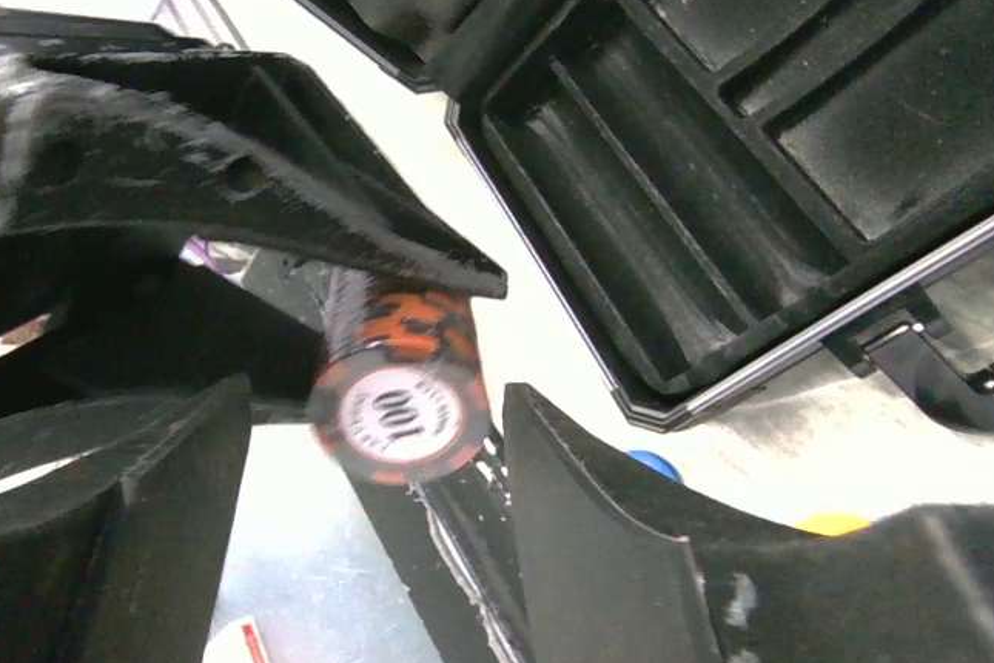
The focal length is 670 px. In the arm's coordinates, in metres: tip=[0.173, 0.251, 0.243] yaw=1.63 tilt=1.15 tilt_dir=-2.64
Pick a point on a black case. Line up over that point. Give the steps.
Black case: at (745, 117)
Going straight down, the gripper lands at: (374, 392)
Offset right in the image ≈ 0.022 m
Offset up in the image ≈ 0.118 m
Image right, in the arm's axes = (cos(yaw), sin(yaw)) = (cos(1.63), sin(1.63)) = (-0.059, 0.998)
Image up, in the arm's axes = (-sin(yaw), cos(yaw)) = (-0.998, -0.059)
Move = offset right · image right + offset up · image up = 0.022 · (-0.059, 0.998) + 0.118 · (-0.998, -0.059) = (-0.119, 0.015) m
Goal = tip + move = (0.173, 0.251) + (-0.119, 0.015) = (0.054, 0.266) m
Length of the move = √((-0.119)² + 0.015²) = 0.120 m
Lined up before moving (within 0.02 m)? 0.120 ≥ 0.02, so no
